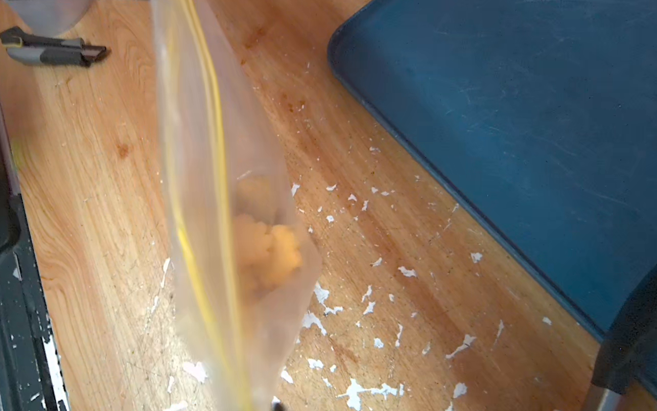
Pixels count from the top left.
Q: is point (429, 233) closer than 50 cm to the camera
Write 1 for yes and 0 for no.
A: 1
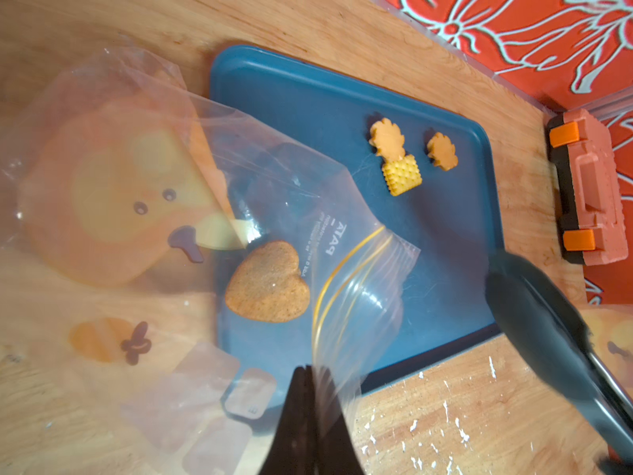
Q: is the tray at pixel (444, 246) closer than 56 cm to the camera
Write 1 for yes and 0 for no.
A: 1
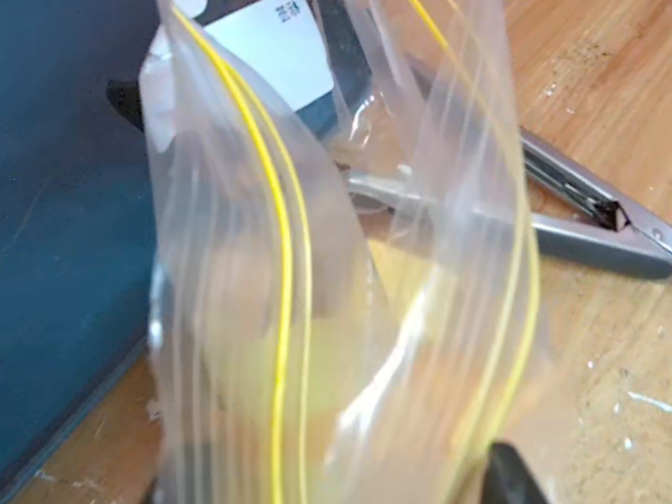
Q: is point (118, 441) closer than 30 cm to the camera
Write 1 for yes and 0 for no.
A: 1
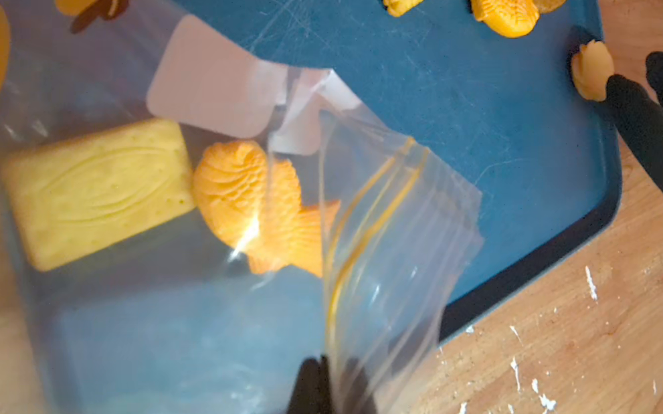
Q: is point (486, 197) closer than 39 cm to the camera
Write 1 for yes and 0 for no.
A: 1
